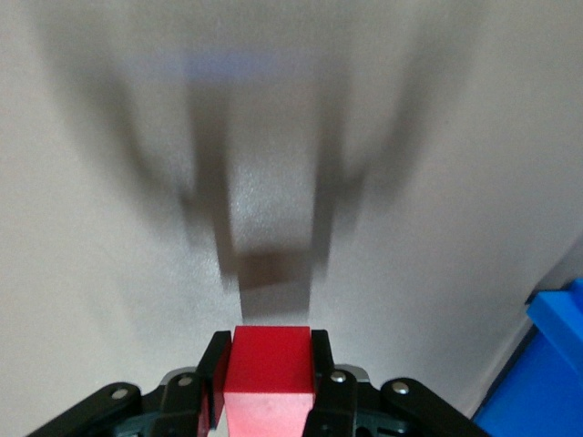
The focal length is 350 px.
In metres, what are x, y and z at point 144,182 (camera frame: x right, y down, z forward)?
(-0.058, -0.015, 0.137)

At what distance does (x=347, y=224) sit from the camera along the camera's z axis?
0.519ft

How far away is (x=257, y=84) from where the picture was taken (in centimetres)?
12.0

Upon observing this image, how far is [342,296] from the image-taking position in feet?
0.604

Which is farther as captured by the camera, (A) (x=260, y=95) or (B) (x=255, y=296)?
(B) (x=255, y=296)

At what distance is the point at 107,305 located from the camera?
0.561ft

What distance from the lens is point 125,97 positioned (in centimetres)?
11.8

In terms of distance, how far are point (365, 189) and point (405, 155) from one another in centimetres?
2.1

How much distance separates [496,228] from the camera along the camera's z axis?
0.168 meters

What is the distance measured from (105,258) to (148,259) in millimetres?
19

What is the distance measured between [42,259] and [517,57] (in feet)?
0.674

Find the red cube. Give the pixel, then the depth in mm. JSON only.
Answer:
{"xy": [270, 369], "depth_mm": 138}

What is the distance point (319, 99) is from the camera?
12.6 cm

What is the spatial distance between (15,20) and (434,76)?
5.26 inches

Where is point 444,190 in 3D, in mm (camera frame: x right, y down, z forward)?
(66, -13, 153)

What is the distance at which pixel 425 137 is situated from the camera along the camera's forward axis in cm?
13.8

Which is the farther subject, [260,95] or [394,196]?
[394,196]

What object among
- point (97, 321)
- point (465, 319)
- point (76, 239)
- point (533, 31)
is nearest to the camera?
point (533, 31)
